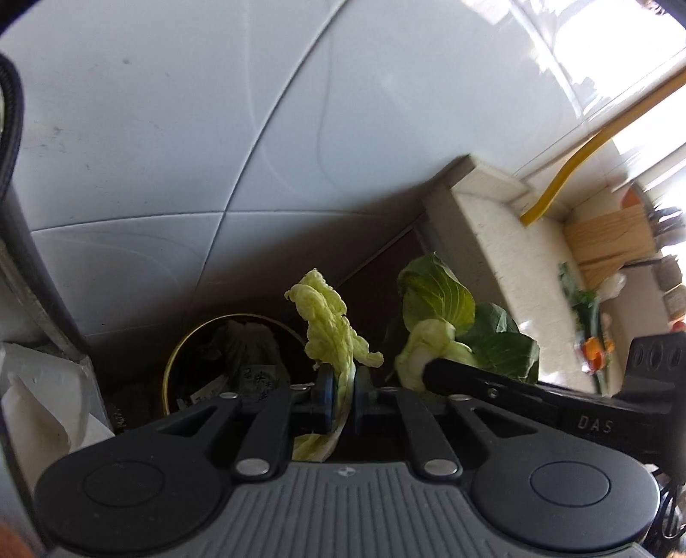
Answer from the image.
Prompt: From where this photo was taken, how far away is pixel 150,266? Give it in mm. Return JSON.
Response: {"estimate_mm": 245}

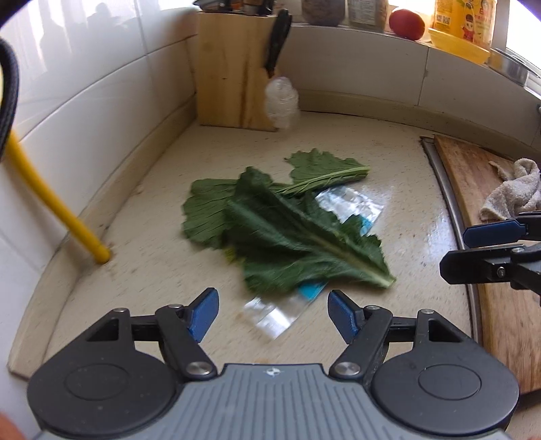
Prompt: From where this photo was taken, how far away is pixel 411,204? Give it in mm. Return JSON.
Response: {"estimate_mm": 272}

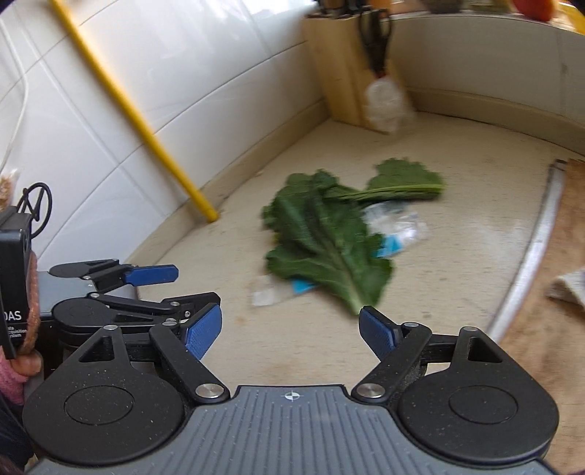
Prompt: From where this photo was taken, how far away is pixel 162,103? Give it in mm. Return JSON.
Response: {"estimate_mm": 346}

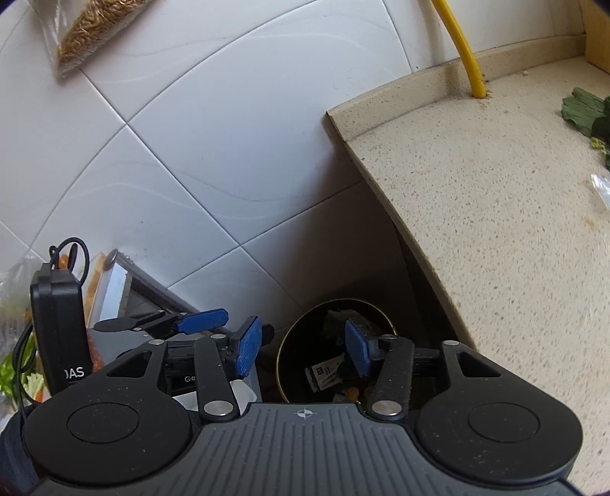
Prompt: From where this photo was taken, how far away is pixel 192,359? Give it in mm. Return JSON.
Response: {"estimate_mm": 81}

